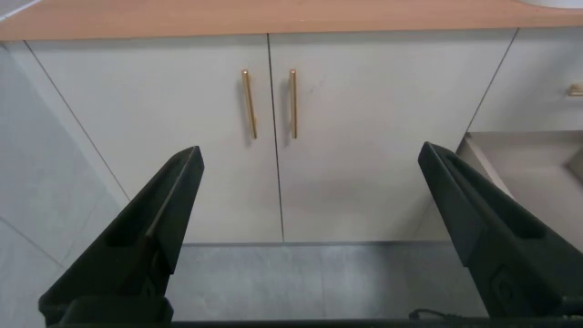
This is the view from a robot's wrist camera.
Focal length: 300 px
Q1. What is the distance between the camera and the cupboard doors near column 364, row 156?
A. 67 cm
B. 108 cm
C. 175 cm
A1. A.

Q2. Compute the norm of the vector from the spot at column 212, row 313 to the cupboard doors near column 364, row 156.
A. 64 cm
B. 38 cm
C. 108 cm
A2. A.

Q3. What depth does the camera see the spot at column 212, row 313 at?
A. 126 cm
B. 88 cm
A3. B.

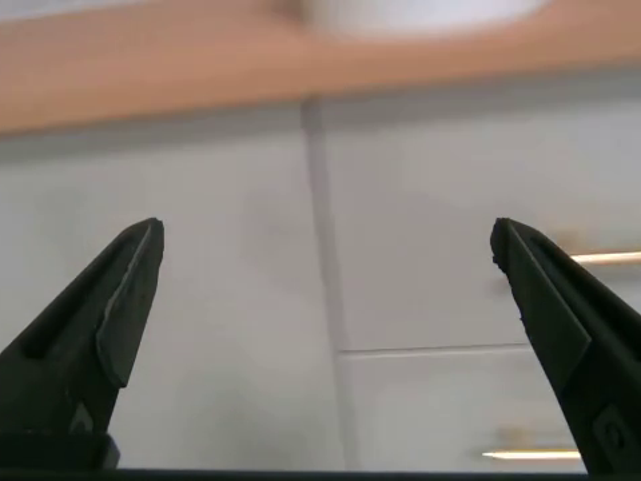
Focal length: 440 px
Q4. What is the distance between the camera and the spot at column 612, row 91?
A. 53 cm
B. 11 cm
C. 5 cm
D. 24 cm
A4. D.

Q5. Compute the norm of the vector from the spot at column 350, row 361 to the spot at column 16, row 112.
A. 31 cm
B. 135 cm
C. 64 cm
D. 283 cm
A5. A.

Q6. What depth does the camera see the spot at column 350, row 361 at?
A. 22 cm
B. 66 cm
C. 38 cm
A6. C.

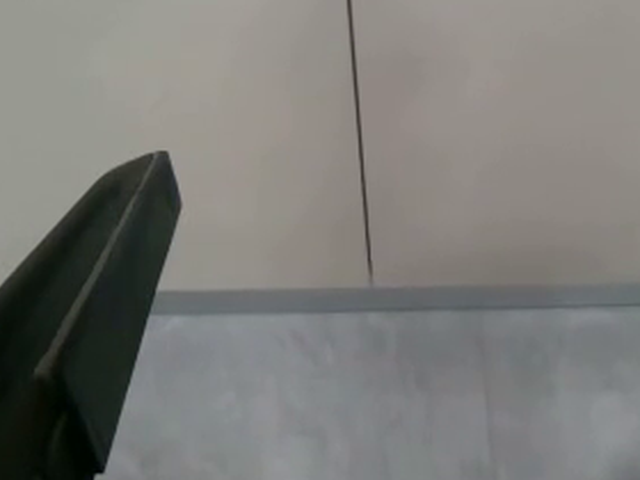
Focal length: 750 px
Q7. What is the distance between the camera and the spot at column 488, row 353?
A. 83 cm
B. 151 cm
A7. A.

Q8. Compute the norm of the vector from the grey floor near column 426, row 449 to the cupboard doors near column 584, row 37.
A. 29 cm
B. 43 cm
A8. B.

Q9. What depth does the camera see the spot at column 563, row 1 at?
A. 502 cm
B. 236 cm
C. 111 cm
D. 52 cm
A9. D.

